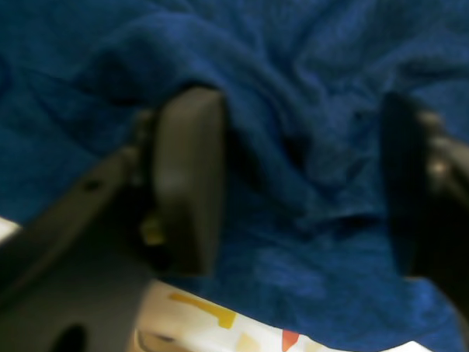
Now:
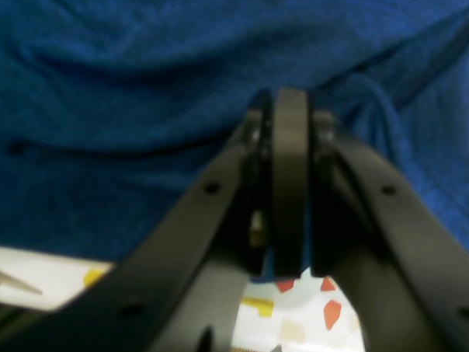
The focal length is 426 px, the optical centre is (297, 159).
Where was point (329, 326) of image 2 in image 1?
[285, 349]
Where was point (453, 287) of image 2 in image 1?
on the gripper
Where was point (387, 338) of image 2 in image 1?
on the gripper
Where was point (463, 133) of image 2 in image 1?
hidden
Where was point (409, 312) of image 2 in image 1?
on the gripper
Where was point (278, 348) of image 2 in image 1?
out of view
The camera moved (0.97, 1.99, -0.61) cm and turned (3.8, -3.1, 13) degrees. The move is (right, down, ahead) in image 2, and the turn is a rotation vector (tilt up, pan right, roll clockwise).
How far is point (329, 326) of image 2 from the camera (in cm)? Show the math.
In image 1: (285, 349)
Lens distortion: small
With the camera's turn undone = (285, 349) rotated by (-3.8, 3.1, -13) degrees = (356, 379)
Parallax in y = 379 - 326 = 53 px
Pixels from centre = 379 - 159 = 220 px
Depth = (focal length · move down - pixels from centre · move ahead) / parallax = (426 · 1.99 - 220 · (-0.61)) / 53 = (847.74 - (-134.2)) / 53 = 981.94 / 53 = 18.5 cm
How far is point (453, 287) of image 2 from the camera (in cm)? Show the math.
In image 1: it moves with the camera, so can't triangulate
Estimated depth ≈ 6.1 cm
